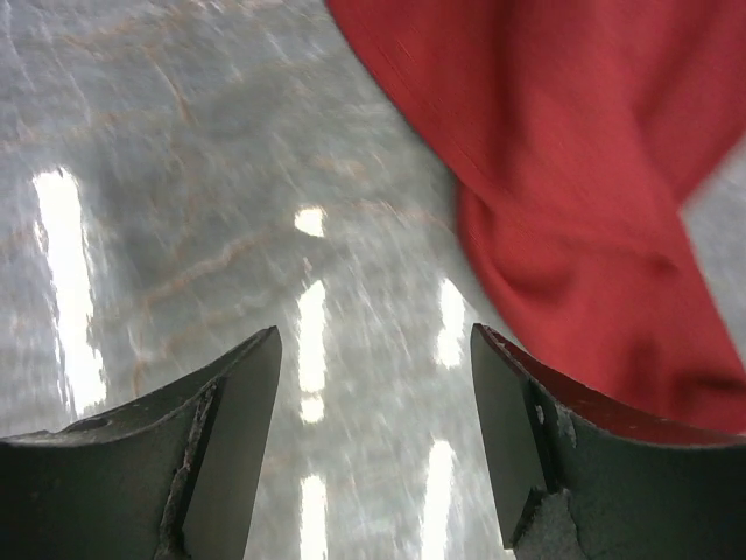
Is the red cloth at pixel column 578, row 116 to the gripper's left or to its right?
right

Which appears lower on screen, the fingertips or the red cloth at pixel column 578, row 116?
the fingertips

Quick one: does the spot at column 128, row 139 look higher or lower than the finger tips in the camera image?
higher

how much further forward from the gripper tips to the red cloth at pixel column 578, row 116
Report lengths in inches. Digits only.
4.5

